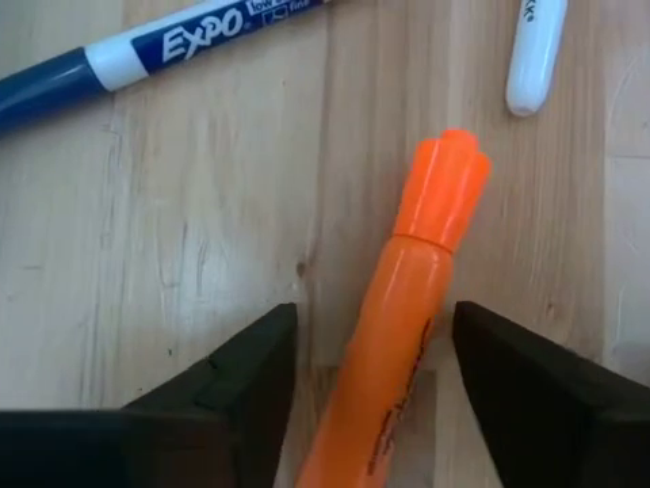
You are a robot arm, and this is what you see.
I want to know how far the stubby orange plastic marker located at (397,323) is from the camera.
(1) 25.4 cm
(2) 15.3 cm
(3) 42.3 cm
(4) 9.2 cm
4
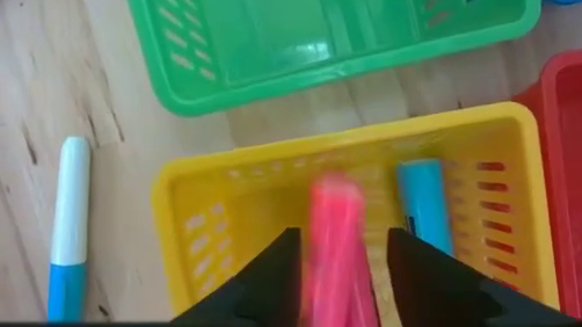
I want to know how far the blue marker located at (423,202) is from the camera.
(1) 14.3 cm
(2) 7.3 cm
1
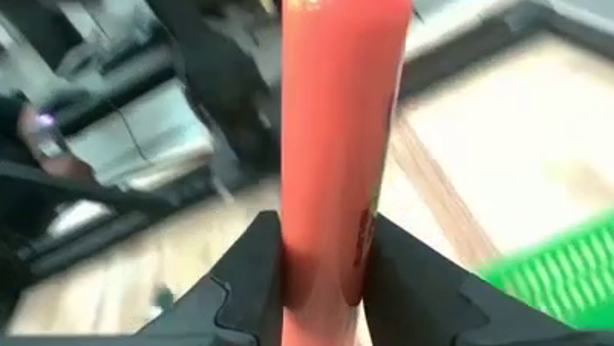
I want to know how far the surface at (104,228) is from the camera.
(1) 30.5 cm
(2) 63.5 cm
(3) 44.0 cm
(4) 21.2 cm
2
